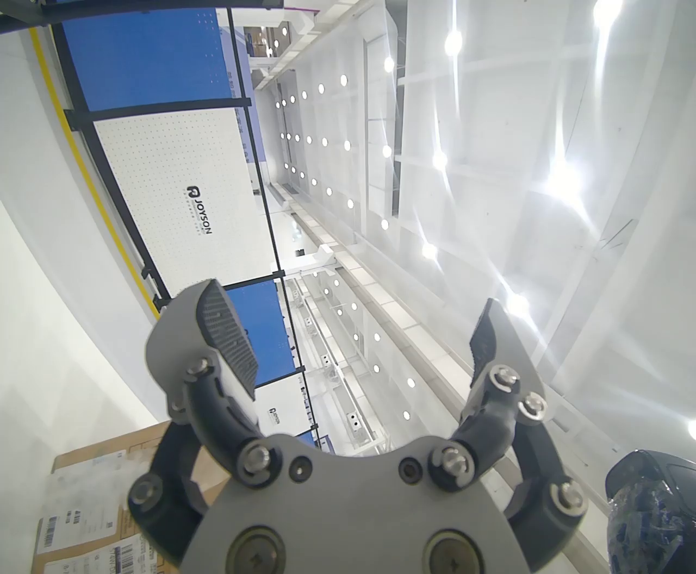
the spot at pixel [410, 225] camera distance:
5.68 m
depth to the spot at pixel [200, 180]:
1.95 m
the spot at pixel [410, 225] to the spot at pixel [86, 472] dist:
5.82 m
the spot at pixel [427, 189] depth:
5.02 m
